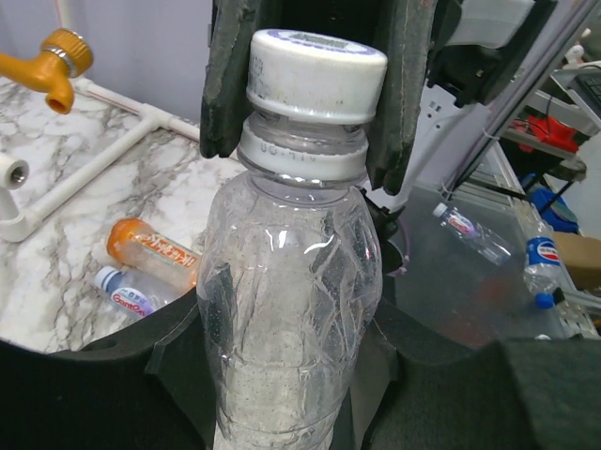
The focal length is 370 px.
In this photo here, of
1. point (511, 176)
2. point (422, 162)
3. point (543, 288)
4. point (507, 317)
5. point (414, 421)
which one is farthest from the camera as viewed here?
point (511, 176)

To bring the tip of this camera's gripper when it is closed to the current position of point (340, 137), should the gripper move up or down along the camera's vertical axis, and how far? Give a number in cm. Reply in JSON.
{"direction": "up", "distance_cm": 3.9}

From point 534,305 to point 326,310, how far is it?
2.760ft

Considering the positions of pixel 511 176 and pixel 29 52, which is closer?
pixel 29 52

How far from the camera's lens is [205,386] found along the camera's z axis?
0.337 ft

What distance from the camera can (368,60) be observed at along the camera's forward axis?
0.072 metres

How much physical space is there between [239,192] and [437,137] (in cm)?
46.0

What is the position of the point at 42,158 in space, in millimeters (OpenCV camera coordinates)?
(-457, -124, 638)

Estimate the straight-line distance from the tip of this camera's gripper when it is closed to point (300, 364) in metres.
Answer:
0.059

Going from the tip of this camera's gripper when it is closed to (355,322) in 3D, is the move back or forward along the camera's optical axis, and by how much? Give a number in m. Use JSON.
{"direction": "back", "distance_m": 0.056}

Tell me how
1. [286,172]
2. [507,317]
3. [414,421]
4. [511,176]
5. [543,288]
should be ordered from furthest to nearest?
[511,176], [543,288], [507,317], [286,172], [414,421]

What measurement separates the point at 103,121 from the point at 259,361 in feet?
2.642

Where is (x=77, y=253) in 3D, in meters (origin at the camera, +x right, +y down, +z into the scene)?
(-0.335, 0.036, 0.541)

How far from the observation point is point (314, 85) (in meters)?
0.071

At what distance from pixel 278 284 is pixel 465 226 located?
808 millimetres

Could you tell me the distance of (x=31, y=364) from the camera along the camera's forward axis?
0.041 meters

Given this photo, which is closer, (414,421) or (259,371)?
(414,421)

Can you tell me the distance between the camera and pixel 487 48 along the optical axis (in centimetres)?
41.2

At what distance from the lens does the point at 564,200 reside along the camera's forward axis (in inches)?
112.85

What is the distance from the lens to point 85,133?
70.8 centimetres

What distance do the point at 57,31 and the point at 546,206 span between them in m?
2.482

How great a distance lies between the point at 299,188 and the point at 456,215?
0.811 m

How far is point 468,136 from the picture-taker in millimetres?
833

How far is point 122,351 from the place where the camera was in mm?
68

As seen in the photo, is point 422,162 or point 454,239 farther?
point 454,239

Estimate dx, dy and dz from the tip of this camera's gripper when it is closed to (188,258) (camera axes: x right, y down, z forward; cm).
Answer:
(-15.7, 2.2, 37.2)

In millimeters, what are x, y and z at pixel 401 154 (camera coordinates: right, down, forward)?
(20, -15, 73)
